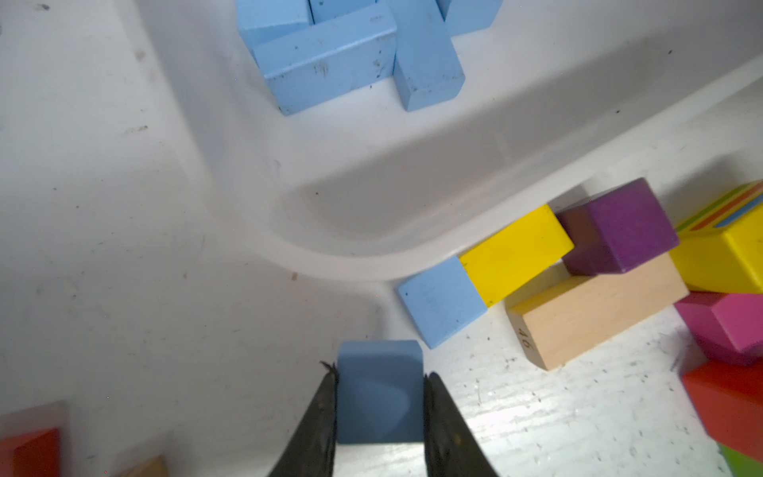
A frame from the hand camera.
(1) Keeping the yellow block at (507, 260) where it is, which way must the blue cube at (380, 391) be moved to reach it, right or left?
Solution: right
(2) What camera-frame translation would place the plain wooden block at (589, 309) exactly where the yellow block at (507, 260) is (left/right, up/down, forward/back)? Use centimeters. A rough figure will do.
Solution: left by 3 cm, then up by 2 cm, then forward by 0 cm
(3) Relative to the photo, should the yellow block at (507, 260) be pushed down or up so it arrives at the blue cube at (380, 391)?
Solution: down
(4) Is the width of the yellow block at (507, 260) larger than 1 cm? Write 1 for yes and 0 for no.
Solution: 1
